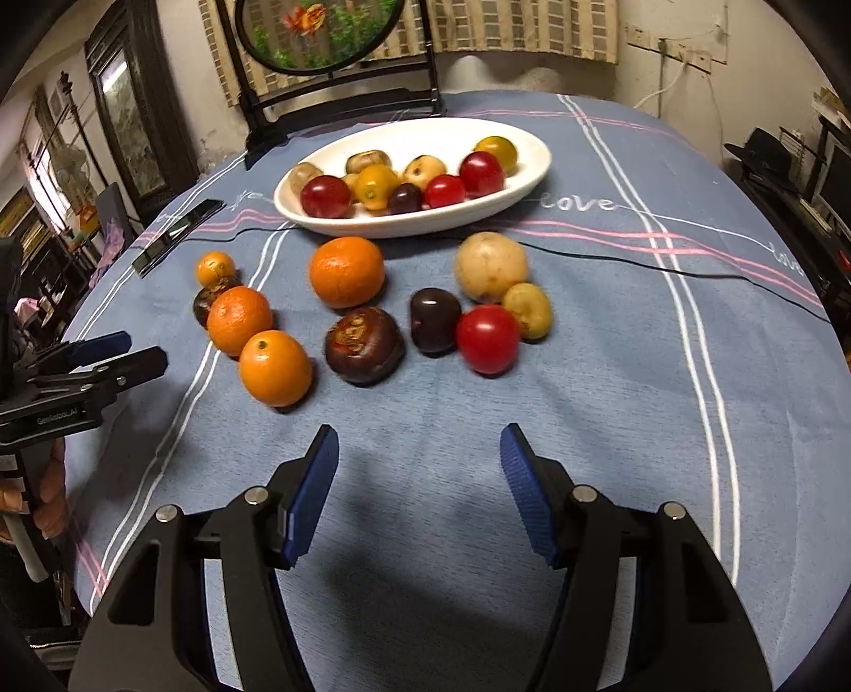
Question: Which way, left or right, is the wrong direction to pan the camera to centre the dark wrinkled fruit at <205, 304>?
Answer: Right.

Question: If the small yellow fruit at <528, 310> were turned to face the dark wrinkled fruit at <205, 304>, would it be facing to the right or left in the photo?
Answer: Left.

